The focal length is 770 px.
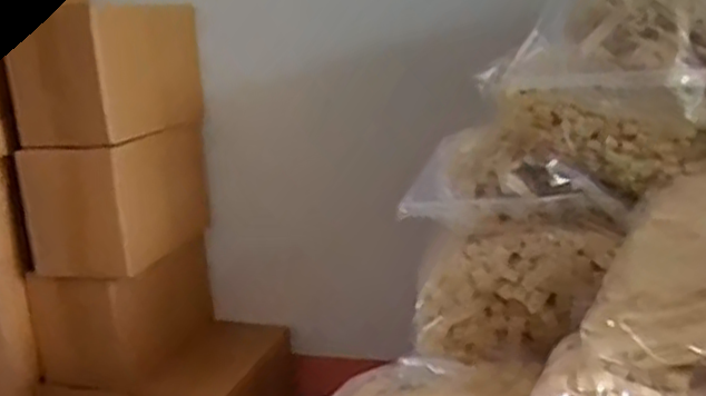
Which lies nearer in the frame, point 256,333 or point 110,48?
point 110,48

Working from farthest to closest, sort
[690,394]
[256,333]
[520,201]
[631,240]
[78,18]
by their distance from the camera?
1. [256,333]
2. [78,18]
3. [520,201]
4. [631,240]
5. [690,394]

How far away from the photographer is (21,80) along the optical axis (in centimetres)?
134.0

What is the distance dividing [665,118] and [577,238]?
0.196 metres

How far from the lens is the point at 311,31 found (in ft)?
4.672

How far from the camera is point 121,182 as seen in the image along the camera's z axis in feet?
4.458

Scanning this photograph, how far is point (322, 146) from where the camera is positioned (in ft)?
5.174

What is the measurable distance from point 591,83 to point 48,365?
1111mm

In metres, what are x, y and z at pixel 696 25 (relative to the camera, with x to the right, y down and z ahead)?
(0.444, -0.224, 0.989)

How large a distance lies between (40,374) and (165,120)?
548 millimetres

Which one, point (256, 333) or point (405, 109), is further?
point (256, 333)

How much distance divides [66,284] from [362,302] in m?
0.651

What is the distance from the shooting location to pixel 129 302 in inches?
55.44

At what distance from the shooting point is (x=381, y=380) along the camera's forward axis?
1.097m

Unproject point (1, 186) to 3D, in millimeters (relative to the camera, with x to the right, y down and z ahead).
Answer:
(-631, -21, 1386)

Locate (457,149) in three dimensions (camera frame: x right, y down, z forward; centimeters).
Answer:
(15.9, -7.4, 117.3)

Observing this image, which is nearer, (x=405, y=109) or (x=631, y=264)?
(x=631, y=264)

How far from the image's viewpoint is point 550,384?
77.8cm

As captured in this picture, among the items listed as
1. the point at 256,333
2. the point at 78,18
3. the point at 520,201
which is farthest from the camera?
the point at 256,333

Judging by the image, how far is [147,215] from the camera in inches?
56.42

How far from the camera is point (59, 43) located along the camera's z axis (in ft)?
4.280

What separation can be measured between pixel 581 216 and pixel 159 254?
80.1cm

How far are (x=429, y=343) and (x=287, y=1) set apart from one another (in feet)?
2.252
